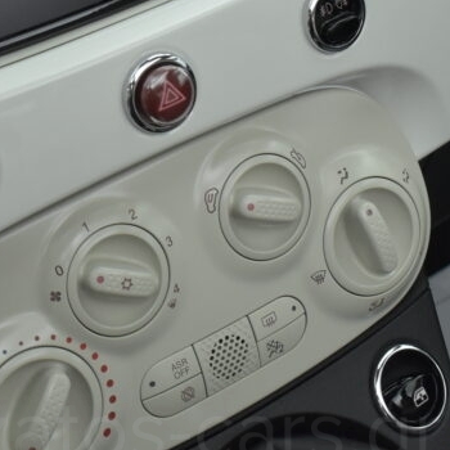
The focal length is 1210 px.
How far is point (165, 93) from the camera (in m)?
0.478
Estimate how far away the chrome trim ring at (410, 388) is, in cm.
52.9
